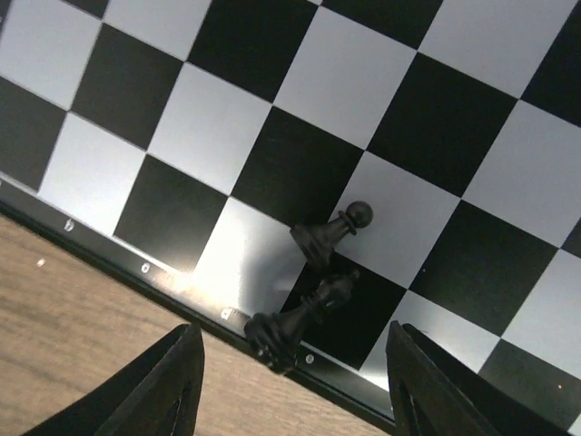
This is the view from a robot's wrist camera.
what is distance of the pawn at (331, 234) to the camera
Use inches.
Seen from the camera, the pawn at (331, 234) lies at a depth of 4.0 inches.
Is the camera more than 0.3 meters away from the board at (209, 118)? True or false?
false
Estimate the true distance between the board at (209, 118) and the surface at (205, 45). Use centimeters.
As the crow flies, the board at (209, 118) to the surface at (205, 45) is 2.2 centimeters.
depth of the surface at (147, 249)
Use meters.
In camera coordinates, the surface at (147, 249) has a depth of 0.120 meters.
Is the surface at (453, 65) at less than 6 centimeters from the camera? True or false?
false
